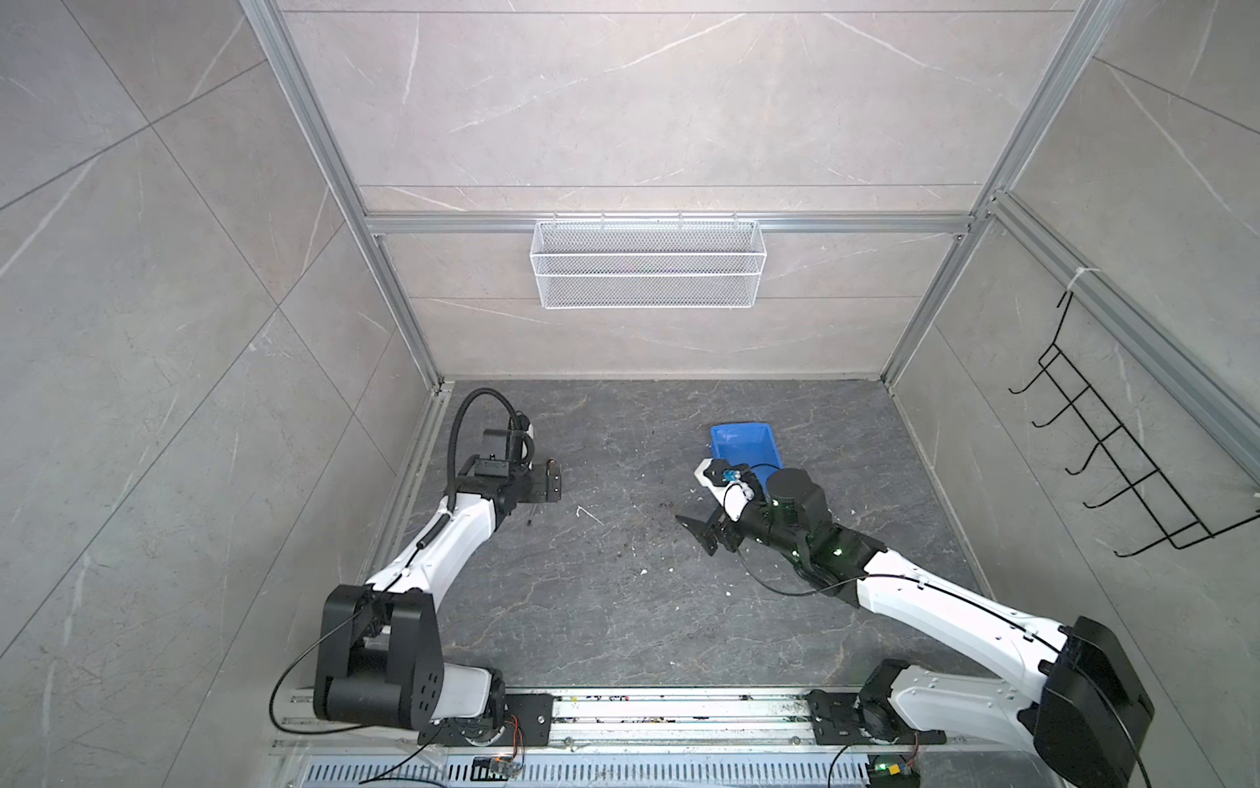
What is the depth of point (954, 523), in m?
1.03
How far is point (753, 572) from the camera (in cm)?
90.7
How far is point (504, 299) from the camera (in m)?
1.09
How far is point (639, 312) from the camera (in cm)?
111.9
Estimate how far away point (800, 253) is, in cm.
100.2
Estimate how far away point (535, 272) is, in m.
0.90
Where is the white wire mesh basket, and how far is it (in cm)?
(680, 270), 90.1 cm
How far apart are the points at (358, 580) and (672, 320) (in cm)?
86.8
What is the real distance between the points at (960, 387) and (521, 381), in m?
1.01
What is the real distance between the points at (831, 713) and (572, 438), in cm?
71.4
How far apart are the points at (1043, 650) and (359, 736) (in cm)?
89.0
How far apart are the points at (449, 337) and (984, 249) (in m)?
1.19
